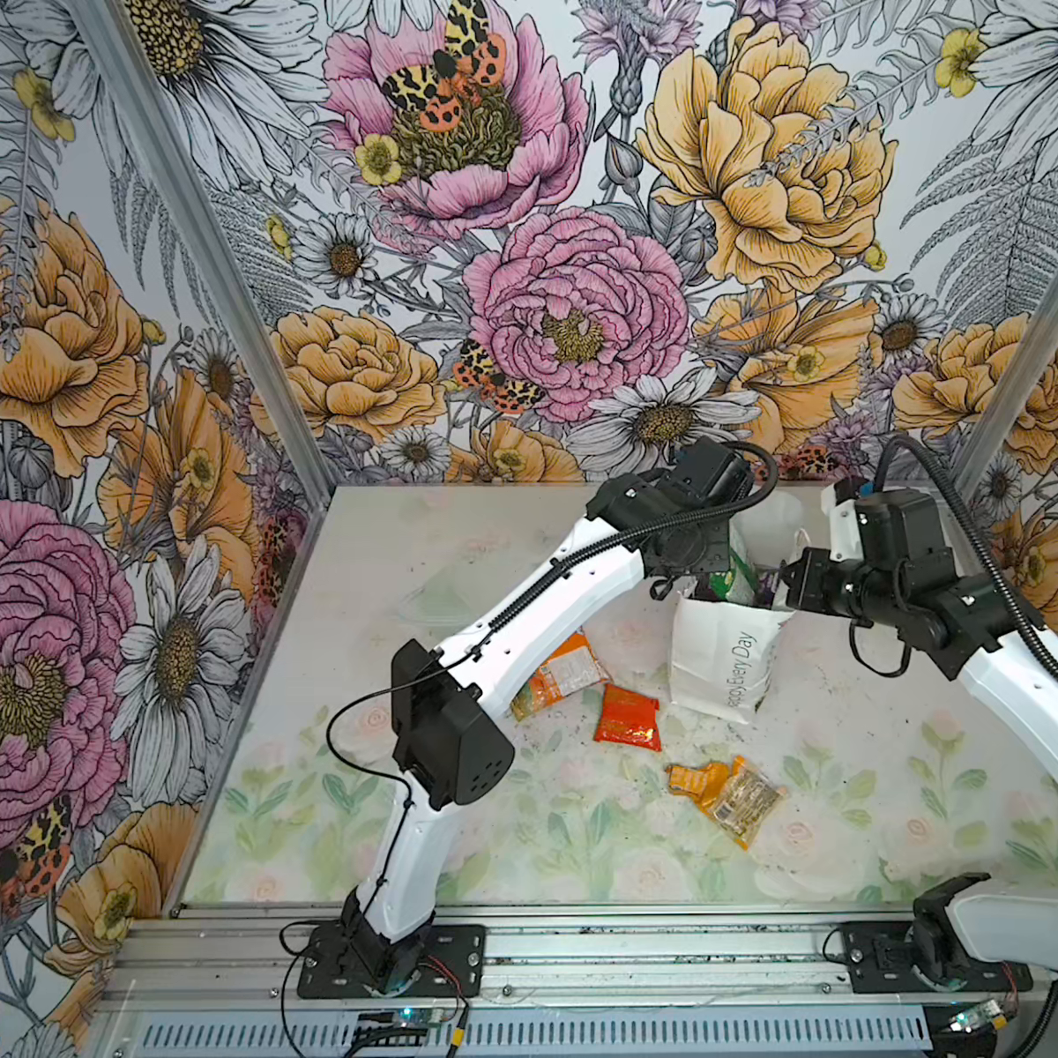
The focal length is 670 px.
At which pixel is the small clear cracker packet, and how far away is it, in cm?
(746, 800), 85.7 cm
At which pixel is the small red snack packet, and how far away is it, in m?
(623, 717), 0.923 m
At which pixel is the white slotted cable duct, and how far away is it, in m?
(999, 1031), 0.715 m
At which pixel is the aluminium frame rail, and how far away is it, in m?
(532, 954), 0.766 m
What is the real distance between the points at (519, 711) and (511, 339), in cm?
56.1
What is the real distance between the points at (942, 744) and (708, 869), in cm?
37.3
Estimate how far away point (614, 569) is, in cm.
54.9
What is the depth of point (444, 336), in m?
1.032
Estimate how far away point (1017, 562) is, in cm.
112.3
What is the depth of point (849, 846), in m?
0.841
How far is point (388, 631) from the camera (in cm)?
103.8
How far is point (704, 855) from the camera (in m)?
0.833
